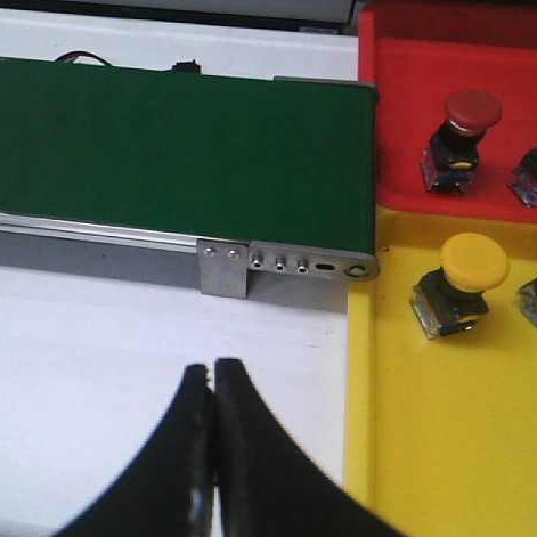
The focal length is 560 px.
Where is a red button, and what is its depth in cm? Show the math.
Pixel: (474, 108)
Edge pixels: (446, 110), (502, 110)
Size in pixels = 502 - 446 = 56 px
True size ~ 3.7 cm
Distance = focal length * true size / size in pixels = 560 * 3.7 / 56 = 37.0 cm
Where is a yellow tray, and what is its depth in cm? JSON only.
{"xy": [461, 428], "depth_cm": 34.7}
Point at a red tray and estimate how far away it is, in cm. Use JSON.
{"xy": [425, 49], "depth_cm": 54.0}
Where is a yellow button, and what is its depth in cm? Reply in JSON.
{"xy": [474, 260], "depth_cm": 32.3}
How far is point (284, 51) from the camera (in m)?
0.549
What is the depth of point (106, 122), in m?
0.405
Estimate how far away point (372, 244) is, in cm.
34.3
